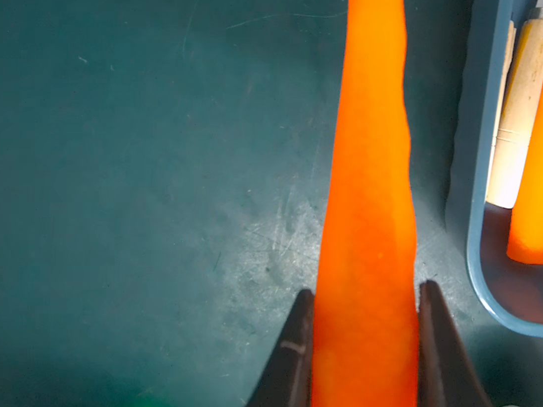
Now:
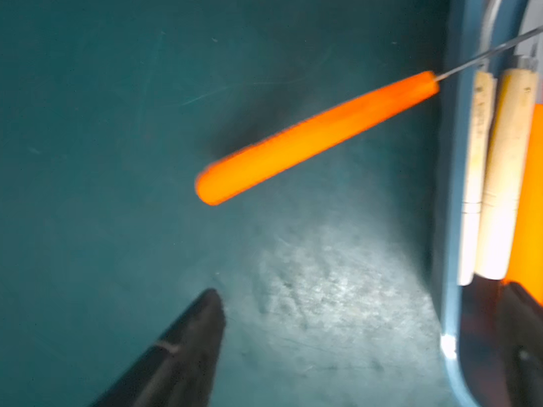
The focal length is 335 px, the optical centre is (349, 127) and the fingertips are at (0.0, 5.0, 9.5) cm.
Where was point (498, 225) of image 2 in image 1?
[512, 159]
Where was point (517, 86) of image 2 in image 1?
[537, 35]
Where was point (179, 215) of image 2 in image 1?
[217, 135]
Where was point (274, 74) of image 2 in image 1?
[315, 8]
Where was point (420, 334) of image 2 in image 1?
[431, 261]
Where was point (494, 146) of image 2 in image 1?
[512, 88]
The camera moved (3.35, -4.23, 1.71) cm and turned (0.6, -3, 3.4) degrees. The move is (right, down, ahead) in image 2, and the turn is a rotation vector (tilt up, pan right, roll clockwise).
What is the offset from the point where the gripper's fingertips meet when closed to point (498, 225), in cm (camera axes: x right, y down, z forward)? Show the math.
Match in image 1: (512, 159)
Lens distortion: small
Corrected for the turn = (512, 159) rotated by (-0.6, 3, -3.4) degrees = (536, 153)
Parallax in y = 153 - 225 = -72 px
Pixels from centre = 153 - 127 = 26 px
Depth = (focal length · move down - pixels from centre · move ahead) / parallax = (335 · (-4.23) - 26 · 1.71) / (-72) = (-1417.05 - 44.46) / (-72) = -1461.51 / (-72) = 20.3 cm
Right of the camera ≈ 9.1 cm
Down from the camera ≈ 5.6 cm
From the fingertips = (right, down, depth) - fingertips = (9.1, 5.6, 20.3) - (0.0, 5.0, 9.5) = (9.1, 0.6, 10.8) cm
Between the fingers? no
